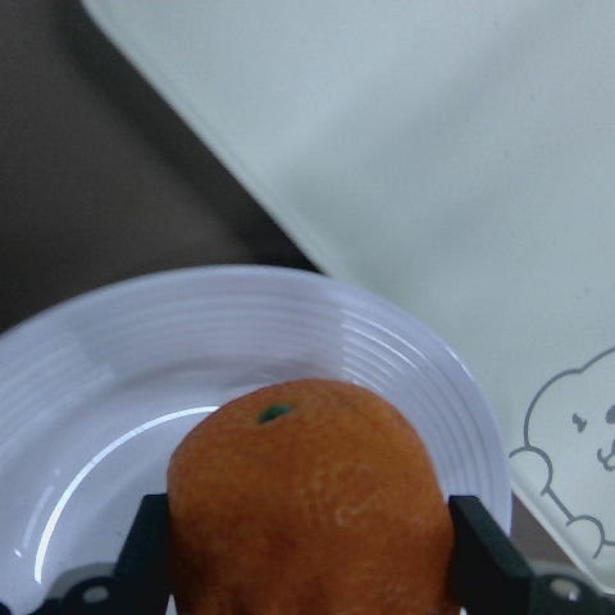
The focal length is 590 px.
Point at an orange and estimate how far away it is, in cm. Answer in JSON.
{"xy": [305, 500], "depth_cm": 12.2}
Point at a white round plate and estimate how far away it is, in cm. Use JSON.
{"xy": [9, 481], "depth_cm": 17.7}
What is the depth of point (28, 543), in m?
0.188
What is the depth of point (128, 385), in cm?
17.6
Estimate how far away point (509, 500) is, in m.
0.204
